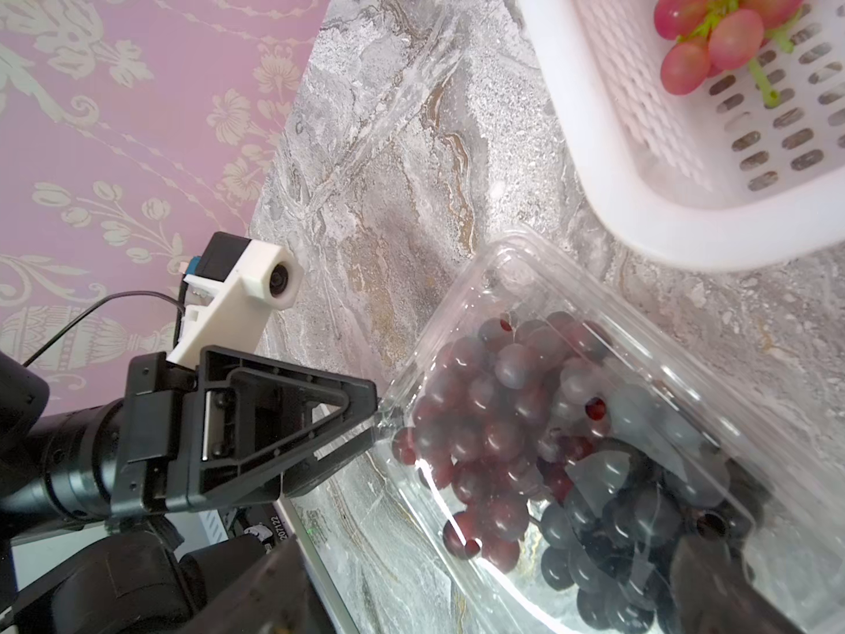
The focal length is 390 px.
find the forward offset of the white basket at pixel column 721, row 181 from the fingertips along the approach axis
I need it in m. ~0.13 m.
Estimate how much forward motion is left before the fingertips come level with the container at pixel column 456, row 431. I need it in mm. ~78 mm.
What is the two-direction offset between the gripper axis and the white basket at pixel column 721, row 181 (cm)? 11 cm to the right, 7 cm up.
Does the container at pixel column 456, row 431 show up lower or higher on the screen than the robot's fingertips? Higher.
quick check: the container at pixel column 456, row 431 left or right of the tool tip Left.
